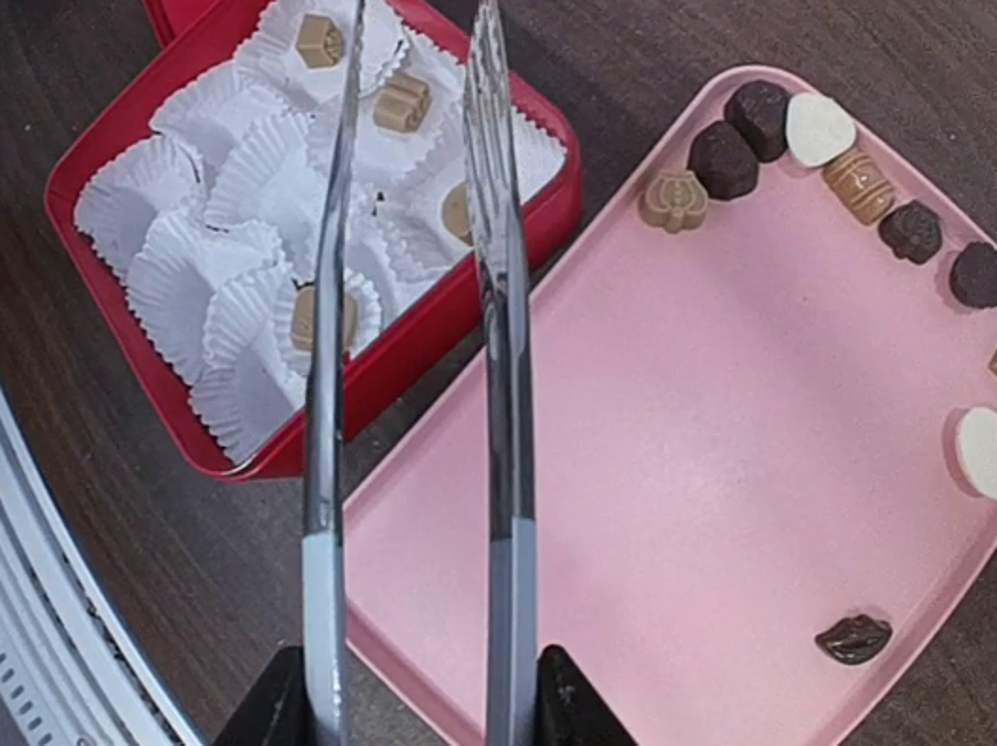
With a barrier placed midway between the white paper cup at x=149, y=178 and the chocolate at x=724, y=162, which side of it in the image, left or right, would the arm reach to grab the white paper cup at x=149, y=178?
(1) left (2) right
1
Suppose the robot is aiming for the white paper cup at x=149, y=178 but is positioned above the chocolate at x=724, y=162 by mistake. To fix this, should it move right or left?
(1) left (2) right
1
